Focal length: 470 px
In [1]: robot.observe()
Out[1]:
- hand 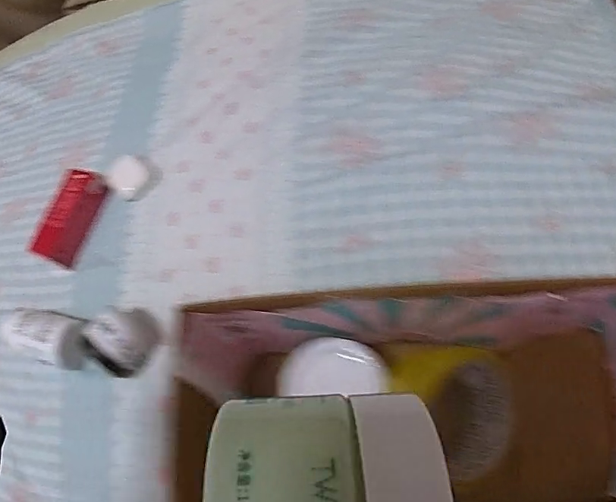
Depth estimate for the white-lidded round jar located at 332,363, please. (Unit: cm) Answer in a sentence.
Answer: From the viewpoint of this photo, the white-lidded round jar located at 332,363 is 29.5 centimetres away.
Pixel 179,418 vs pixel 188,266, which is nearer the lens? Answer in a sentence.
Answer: Of pixel 179,418 and pixel 188,266, the camera is closer to pixel 179,418.
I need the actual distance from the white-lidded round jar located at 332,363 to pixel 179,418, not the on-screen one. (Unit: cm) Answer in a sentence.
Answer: Measured in 3D, the distance from the white-lidded round jar located at 332,363 to pixel 179,418 is 10.5 centimetres.
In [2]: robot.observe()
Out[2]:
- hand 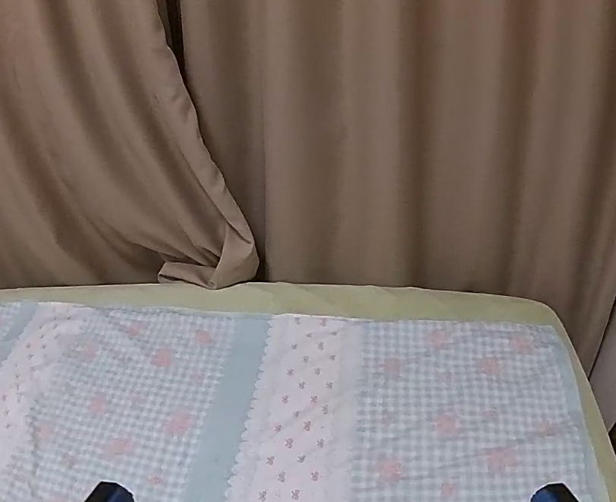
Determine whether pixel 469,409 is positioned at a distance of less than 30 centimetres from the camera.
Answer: No.
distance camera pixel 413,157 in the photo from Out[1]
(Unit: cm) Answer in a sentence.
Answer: The distance from the camera to pixel 413,157 in the photo from Out[1] is 40.6 centimetres.
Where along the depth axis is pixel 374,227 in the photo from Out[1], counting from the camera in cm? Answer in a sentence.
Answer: From the look of it, pixel 374,227 in the photo from Out[1] is 38.8 centimetres from the camera.
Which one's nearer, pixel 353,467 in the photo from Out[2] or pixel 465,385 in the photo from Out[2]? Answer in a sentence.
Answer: Checking pixel 353,467 in the photo from Out[2] against pixel 465,385 in the photo from Out[2], the one with less depth is pixel 353,467 in the photo from Out[2].
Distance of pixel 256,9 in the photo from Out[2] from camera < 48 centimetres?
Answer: No.
